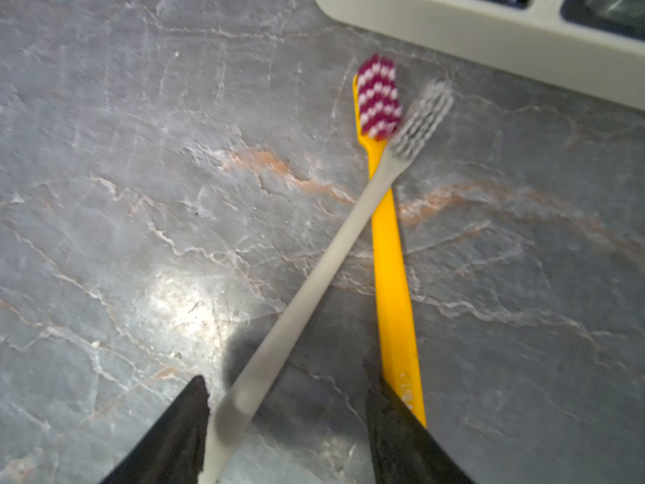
Q: Point to a glossy yellow brush, then give the depth in cm.
A: (393, 287), 9.4 cm
Q: Shift the hand to face the gray brush @ (315, 271): how much over and up or down?
A: Right by 1.1 cm and up by 3.2 cm.
